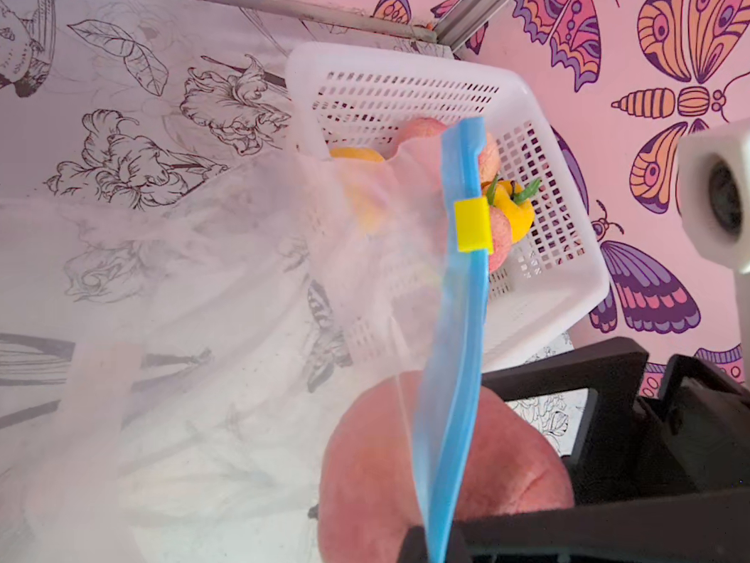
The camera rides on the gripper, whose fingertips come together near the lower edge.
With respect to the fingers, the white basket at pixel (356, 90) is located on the left.
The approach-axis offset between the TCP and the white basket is 36.0 cm.
